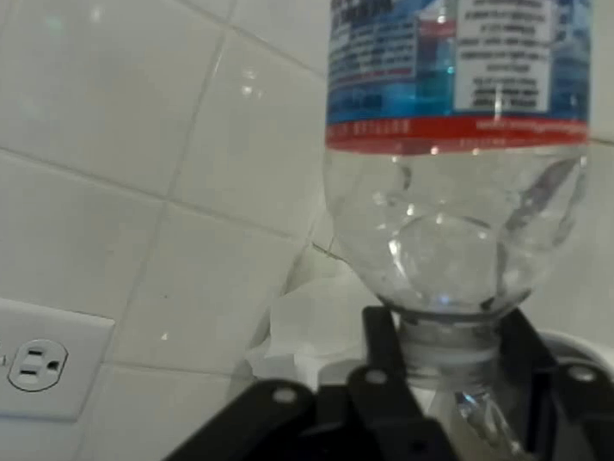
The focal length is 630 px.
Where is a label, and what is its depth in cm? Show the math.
Location: (460, 41)
Endpoints: (329, 54), (589, 54)
Span in pixels = 589 − 329 = 260 px
Actual span ≈ 5.7 cm
Depth = focal length × actual span ÷ span in pixels = 630 × 5.7 ÷ 260 = 13.8 cm
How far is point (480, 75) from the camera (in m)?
0.128
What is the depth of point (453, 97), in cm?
13.0
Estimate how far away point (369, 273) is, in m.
0.152
